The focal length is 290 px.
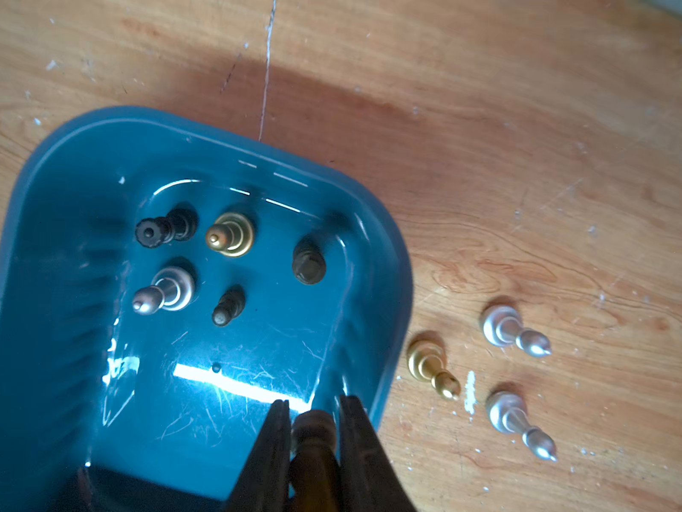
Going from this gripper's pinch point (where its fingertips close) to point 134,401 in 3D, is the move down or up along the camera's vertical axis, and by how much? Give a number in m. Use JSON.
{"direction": "down", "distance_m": 0.040}

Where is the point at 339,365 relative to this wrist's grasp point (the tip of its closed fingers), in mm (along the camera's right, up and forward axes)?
(6, -15, 84)

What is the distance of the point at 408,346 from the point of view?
0.196 m

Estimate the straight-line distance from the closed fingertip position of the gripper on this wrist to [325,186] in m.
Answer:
0.079

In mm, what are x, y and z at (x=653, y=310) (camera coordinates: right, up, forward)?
(207, -34, 213)

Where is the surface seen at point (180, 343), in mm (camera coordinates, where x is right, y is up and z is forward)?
(-104, -52, 177)

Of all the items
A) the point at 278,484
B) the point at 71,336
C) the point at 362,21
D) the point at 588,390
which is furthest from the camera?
the point at 588,390

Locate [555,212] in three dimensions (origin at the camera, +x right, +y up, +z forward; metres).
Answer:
(0.136, 0.026, 0.197)

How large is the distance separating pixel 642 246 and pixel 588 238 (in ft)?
0.124

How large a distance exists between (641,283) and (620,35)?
0.482 ft

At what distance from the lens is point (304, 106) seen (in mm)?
172

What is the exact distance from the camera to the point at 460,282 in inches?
7.69

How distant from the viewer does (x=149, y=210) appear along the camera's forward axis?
0.165m

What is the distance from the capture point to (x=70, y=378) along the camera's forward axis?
151mm

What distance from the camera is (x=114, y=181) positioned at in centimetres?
13.8

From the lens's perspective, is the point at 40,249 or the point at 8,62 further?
the point at 8,62

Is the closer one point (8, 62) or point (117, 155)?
point (117, 155)

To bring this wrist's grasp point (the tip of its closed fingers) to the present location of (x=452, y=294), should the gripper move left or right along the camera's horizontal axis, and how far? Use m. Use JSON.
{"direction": "right", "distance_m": 0.080}

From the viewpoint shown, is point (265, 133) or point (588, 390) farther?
point (588, 390)

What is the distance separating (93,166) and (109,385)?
5.22 inches

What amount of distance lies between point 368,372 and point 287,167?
3.75 inches

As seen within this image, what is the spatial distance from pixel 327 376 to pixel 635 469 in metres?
0.229

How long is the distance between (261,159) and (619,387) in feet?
0.895

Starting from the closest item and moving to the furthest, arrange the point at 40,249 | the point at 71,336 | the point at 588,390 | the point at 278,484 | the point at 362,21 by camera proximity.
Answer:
1. the point at 278,484
2. the point at 40,249
3. the point at 71,336
4. the point at 362,21
5. the point at 588,390

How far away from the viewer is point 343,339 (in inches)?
7.13

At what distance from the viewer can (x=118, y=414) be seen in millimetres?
176

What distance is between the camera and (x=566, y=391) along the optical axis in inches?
8.38
